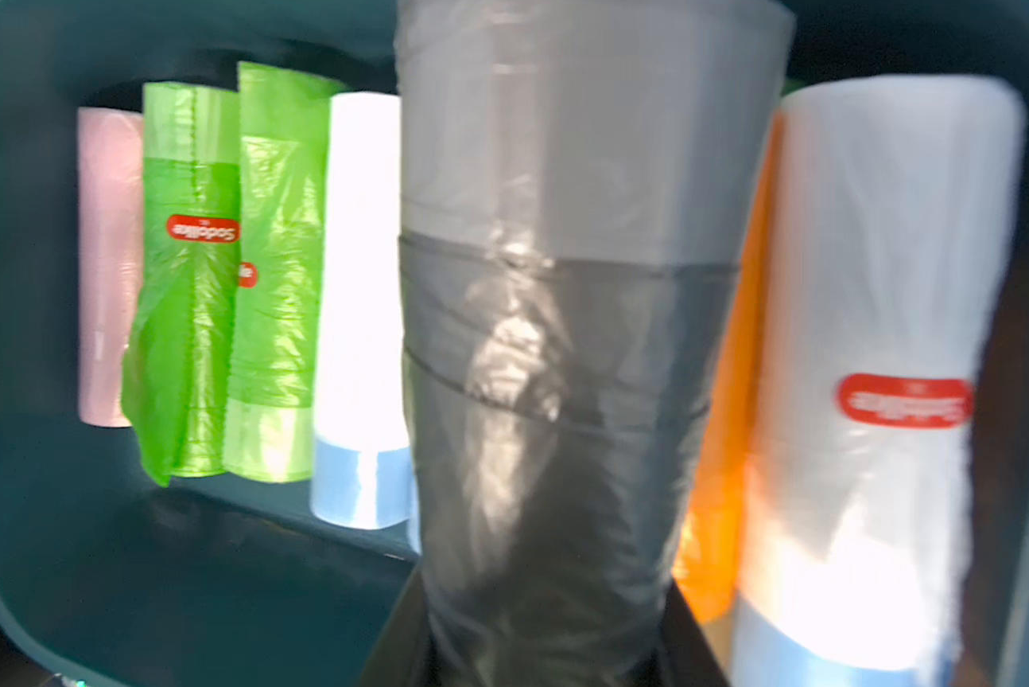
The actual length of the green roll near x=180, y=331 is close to 14 centimeters.
